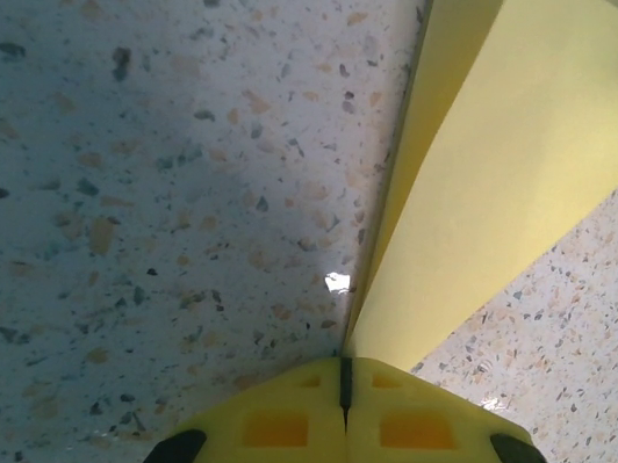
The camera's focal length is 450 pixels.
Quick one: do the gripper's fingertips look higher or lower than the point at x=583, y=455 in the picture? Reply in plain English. In the picture, the gripper's fingertips appear higher than the point at x=583, y=455.
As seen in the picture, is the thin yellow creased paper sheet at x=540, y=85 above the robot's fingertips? Yes.
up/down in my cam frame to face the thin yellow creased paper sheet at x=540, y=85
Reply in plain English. In my own camera frame, to point at the thin yellow creased paper sheet at x=540, y=85 I have to go up.
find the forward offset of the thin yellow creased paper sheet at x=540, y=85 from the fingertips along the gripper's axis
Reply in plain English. The thin yellow creased paper sheet at x=540, y=85 lies ahead of the gripper tips, along the gripper axis, by 2.8 cm.
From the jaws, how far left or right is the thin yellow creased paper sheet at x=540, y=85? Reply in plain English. With respect to the gripper tips, the lateral displacement of the thin yellow creased paper sheet at x=540, y=85 is 3.9 cm to the right.
